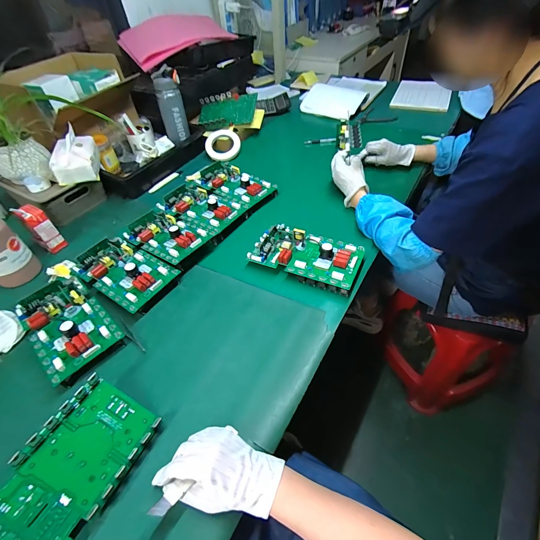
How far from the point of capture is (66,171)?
76.8cm

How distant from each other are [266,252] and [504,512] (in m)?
1.020

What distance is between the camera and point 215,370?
49.9cm

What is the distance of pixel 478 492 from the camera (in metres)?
0.905

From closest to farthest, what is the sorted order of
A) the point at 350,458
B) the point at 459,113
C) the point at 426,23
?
1. the point at 426,23
2. the point at 350,458
3. the point at 459,113

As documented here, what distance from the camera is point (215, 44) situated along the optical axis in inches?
44.37

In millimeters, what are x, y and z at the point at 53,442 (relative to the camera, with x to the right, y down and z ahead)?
(-286, 227, 404)

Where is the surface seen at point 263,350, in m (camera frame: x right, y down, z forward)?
(-0.010, 0.138, 0.522)

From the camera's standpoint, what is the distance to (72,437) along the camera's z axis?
0.414 m

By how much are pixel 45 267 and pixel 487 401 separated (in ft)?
4.382

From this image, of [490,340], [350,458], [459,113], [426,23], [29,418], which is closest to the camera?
[29,418]

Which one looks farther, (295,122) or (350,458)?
(295,122)

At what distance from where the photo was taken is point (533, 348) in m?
1.166

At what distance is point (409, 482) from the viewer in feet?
3.122

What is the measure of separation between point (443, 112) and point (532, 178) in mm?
811

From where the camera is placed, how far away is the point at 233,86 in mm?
1292

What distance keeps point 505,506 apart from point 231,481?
988 millimetres

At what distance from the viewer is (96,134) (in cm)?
92.4

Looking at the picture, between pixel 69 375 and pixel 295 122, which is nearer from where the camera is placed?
pixel 69 375

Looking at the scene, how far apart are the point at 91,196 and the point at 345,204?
2.238 ft

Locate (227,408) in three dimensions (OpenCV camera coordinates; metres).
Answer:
(-0.066, 0.213, 0.471)

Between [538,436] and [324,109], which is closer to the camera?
[538,436]

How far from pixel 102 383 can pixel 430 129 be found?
1198 mm
